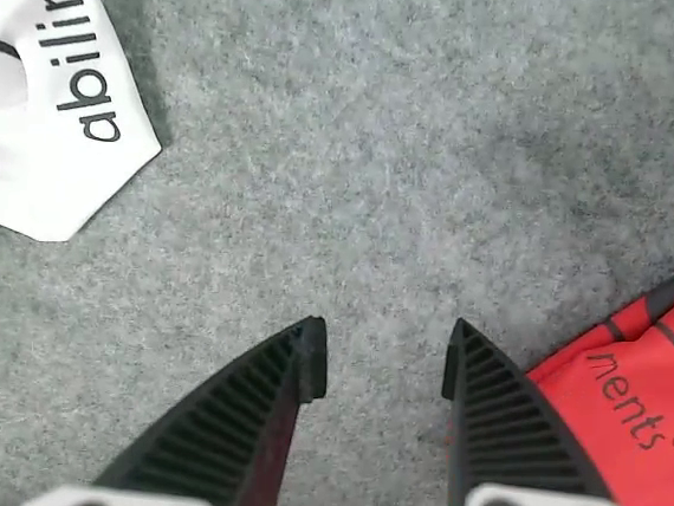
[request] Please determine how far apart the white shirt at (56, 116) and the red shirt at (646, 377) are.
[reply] 11.2 inches.
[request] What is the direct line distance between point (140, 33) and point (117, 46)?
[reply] 0.4 inches.
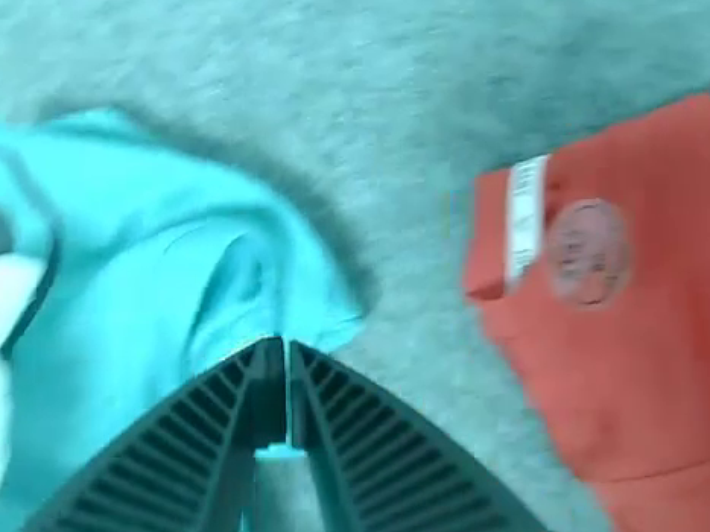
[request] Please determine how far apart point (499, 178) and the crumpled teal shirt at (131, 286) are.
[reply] 5.4 inches.
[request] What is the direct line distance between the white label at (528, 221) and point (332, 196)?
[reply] 3.1 inches.
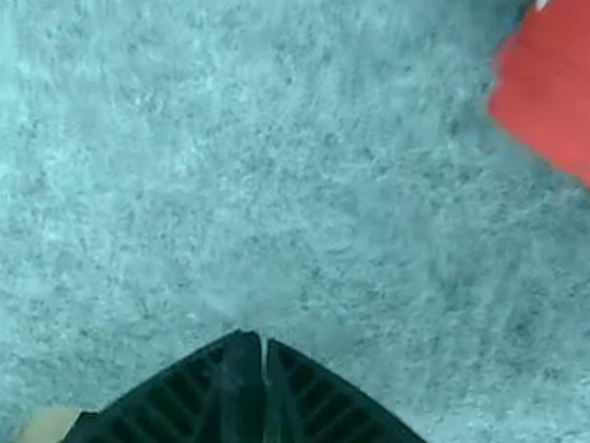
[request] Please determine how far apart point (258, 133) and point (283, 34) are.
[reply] 1.0 inches.
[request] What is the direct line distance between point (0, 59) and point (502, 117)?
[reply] 4.4 inches.
